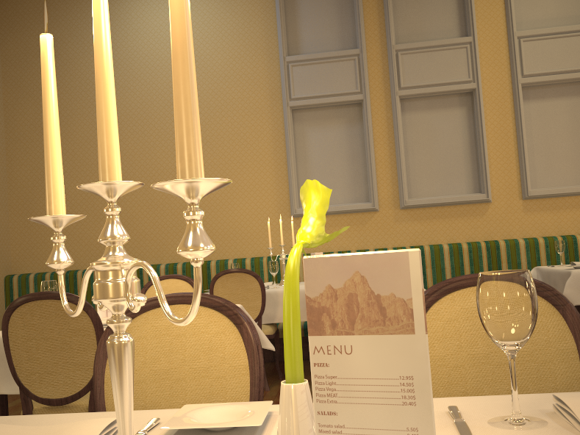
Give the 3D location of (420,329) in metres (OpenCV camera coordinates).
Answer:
(0.12, 0.10, 0.60)

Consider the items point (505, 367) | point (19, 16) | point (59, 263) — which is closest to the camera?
point (59, 263)

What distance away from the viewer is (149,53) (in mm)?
7423

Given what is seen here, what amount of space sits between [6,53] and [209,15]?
8.05ft

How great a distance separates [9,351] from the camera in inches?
105

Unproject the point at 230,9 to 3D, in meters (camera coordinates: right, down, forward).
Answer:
(-0.67, -2.35, 7.36)

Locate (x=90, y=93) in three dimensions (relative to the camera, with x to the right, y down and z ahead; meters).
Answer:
(-2.31, -1.43, 7.46)

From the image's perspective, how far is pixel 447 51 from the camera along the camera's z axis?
707cm

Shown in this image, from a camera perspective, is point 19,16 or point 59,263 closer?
point 59,263

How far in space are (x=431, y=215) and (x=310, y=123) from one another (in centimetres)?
166

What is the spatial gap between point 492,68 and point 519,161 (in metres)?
1.03

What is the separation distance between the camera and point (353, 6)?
288 inches

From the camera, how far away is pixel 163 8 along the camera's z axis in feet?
24.4

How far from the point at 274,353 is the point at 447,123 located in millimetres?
3104

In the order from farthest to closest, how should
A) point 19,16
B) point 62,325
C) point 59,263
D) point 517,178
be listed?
point 19,16 > point 517,178 > point 62,325 > point 59,263

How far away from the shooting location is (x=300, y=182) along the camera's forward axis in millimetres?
7266

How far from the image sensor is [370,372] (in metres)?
0.61

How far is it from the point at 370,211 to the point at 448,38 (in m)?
2.07

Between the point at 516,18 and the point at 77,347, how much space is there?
620 centimetres

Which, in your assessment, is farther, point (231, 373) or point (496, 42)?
point (496, 42)

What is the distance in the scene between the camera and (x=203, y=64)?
736cm

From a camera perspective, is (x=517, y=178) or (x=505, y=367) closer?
(x=505, y=367)

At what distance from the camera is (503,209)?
6.99 meters
